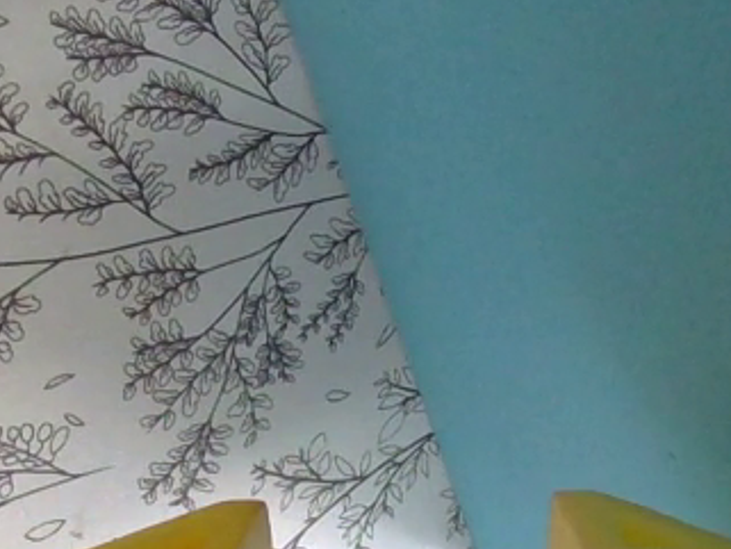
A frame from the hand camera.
Next, the distance between the spot at pixel <313, 167> and the spot at pixel <360, 518>. Use mm. A rough figure will do.
Just about 81 millimetres.
What is the distance between the camera and the spot at pixel <222, 374> (mm)? A rough figure will do.
Looks like 172 millimetres.
Of the spot at pixel <313, 167> and the spot at pixel <360, 518>, which one is farther from the camera?
That would be the spot at pixel <360, 518>.
From this vantage point, how far off is the spot at pixel <267, 199> (mm)? A rough figure will do.
The spot at pixel <267, 199> sits about 169 millimetres away.
What's the range from the camera to the spot at pixel <285, 295> (mm)? A rough figure will do.
176 millimetres, roughly.
need distance the spot at pixel <285, 295> to the spot at pixel <222, 374>
Use mm. A rough figure will do.
It's about 19 millimetres.
